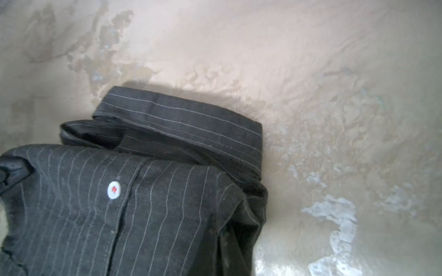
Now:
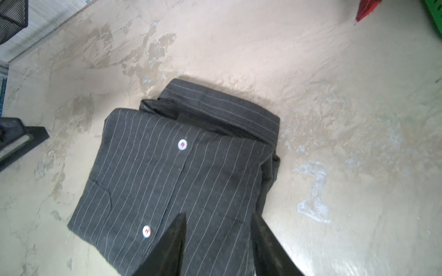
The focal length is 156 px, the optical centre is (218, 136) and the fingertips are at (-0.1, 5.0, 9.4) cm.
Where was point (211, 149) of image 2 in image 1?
[159, 192]
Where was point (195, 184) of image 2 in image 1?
[141, 254]
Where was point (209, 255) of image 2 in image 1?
out of view
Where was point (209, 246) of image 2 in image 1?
out of view
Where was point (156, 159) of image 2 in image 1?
[84, 214]
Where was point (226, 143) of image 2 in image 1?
[181, 180]
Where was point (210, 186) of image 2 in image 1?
[165, 252]
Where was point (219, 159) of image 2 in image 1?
[174, 207]
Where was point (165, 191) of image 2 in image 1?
[96, 268]
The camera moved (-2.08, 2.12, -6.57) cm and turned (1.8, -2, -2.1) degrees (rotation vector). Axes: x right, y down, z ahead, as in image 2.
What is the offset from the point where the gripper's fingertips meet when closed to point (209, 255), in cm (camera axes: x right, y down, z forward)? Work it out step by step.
Match in image 1: out of view, so can't triangulate
Depth by eye ≈ 14.8 cm
Right of the camera ≈ -0.9 cm
Down from the camera ≈ 10.7 cm
From the fingertips = (right, down, depth) - fingertips = (-0.9, 10.7, 14.8) - (-0.1, 5.0, 9.4) = (-0.8, 5.7, 5.4) cm
If I closed now, would that point be between the fingertips? no
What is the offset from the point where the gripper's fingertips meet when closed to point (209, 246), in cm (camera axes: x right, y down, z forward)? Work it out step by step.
Match in image 1: out of view, so can't triangulate
Depth by eye ≈ 15.0 cm
Right of the camera ≈ -0.9 cm
Down from the camera ≈ 10.0 cm
From the fingertips = (right, down, depth) - fingertips = (-0.9, 10.0, 15.0) - (-0.1, 5.0, 9.4) = (-0.8, 5.0, 5.6) cm
If I closed now, would that point be between the fingertips? no
